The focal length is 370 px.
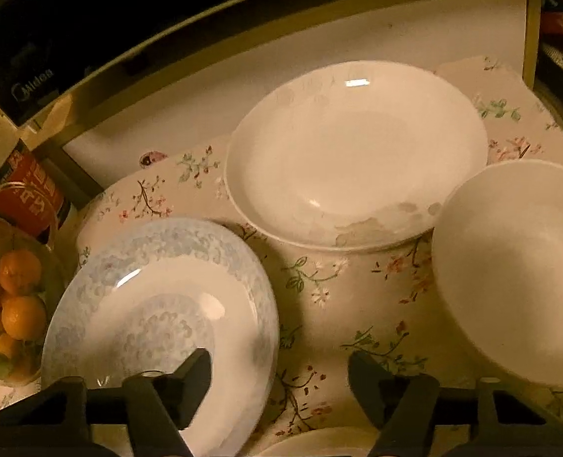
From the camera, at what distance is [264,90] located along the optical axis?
1.018 ft

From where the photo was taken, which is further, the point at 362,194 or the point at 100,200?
the point at 100,200

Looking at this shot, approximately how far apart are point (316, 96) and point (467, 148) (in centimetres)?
12.9

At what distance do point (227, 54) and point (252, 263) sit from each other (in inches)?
7.27

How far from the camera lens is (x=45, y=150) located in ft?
1.015

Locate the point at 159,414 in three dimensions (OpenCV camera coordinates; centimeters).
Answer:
(-2.6, 3.9, 6.7)

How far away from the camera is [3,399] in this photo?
24.0 cm

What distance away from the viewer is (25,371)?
232mm

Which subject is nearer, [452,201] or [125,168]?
[452,201]

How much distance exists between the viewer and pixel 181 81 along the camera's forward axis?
292 millimetres

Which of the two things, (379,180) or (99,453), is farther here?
(379,180)

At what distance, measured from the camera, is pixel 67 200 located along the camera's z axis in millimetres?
333

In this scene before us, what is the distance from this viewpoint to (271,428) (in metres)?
0.173

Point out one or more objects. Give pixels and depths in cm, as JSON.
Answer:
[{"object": "white bowl", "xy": [537, 266], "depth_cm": 17.2}, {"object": "white plate", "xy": [355, 152], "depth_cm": 26.1}]

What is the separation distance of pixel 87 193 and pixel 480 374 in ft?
1.281

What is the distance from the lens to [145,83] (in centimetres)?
28.7

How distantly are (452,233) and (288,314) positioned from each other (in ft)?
0.336

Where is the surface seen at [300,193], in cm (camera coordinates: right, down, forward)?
(1.3, -2.4, 25.5)
